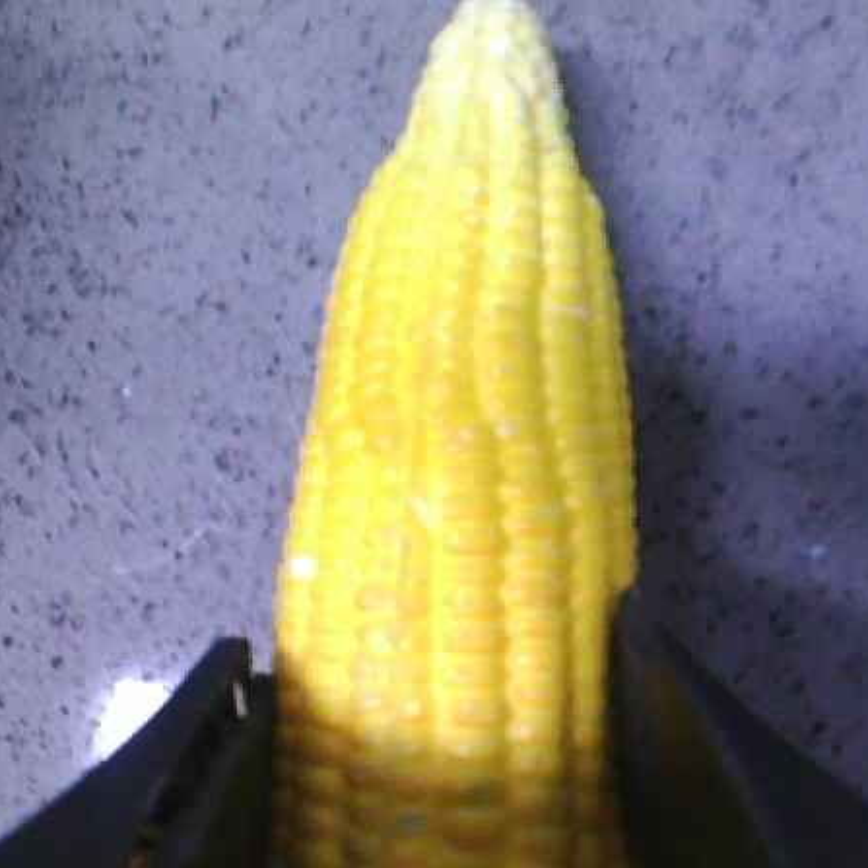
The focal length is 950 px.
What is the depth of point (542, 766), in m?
0.095
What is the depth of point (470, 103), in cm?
13.6
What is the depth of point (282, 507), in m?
0.169
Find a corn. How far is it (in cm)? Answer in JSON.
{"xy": [459, 548], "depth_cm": 10.1}
